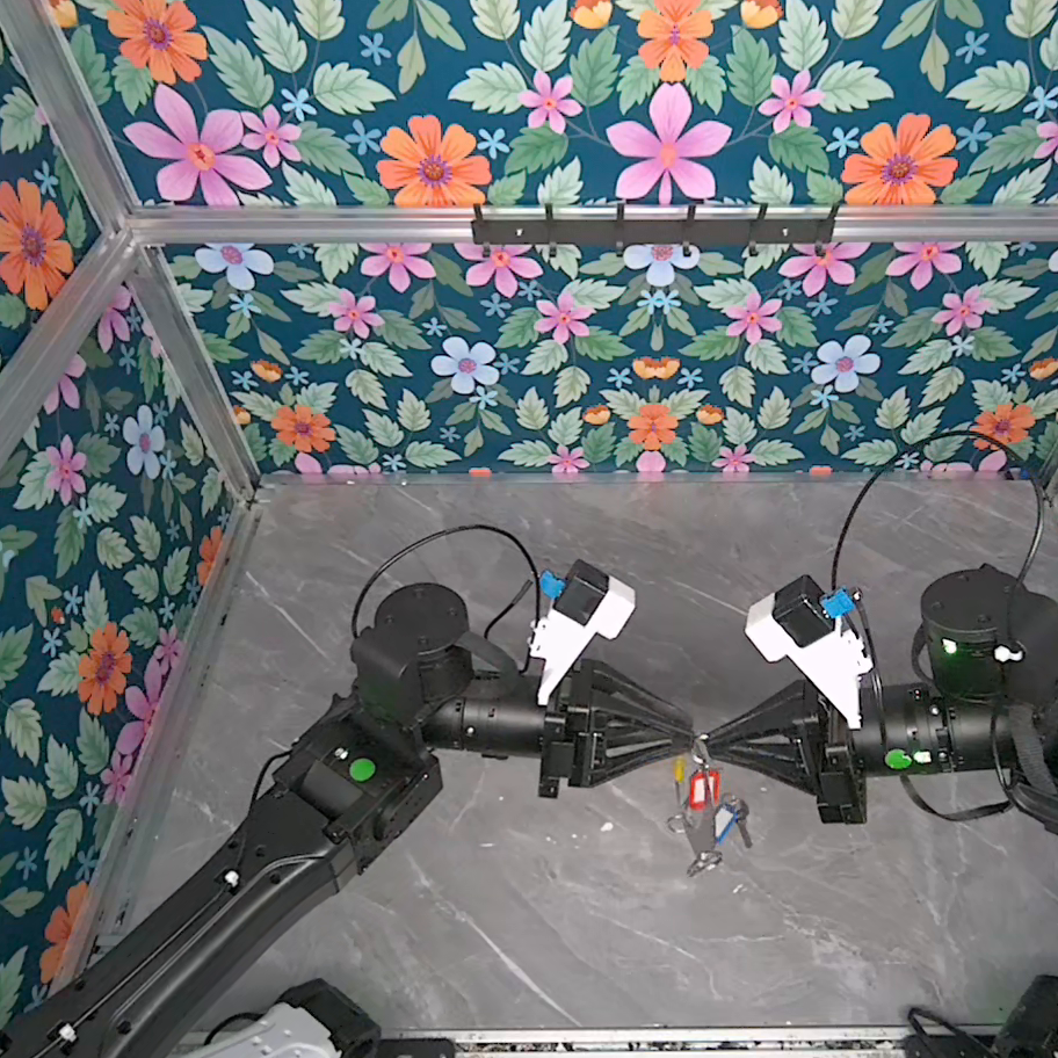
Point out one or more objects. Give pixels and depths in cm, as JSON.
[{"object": "black hook rail", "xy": [618, 233], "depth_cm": 93.5}]
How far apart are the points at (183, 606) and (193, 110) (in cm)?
59.8
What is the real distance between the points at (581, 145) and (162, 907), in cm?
79.4
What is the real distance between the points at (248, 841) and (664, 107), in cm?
77.3
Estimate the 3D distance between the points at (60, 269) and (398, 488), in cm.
48.4
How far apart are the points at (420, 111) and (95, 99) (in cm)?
32.9
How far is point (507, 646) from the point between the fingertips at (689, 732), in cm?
14.0
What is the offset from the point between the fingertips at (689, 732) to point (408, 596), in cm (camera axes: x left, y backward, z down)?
18.2, 5.3, -9.7
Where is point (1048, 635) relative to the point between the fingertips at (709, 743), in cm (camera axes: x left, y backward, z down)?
-16.1, 14.1, -8.8
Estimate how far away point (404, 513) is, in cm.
120.2
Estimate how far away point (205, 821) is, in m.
0.918
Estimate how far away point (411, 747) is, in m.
0.544
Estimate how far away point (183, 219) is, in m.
0.955
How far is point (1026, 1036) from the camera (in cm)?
66.0
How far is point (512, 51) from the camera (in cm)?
82.2
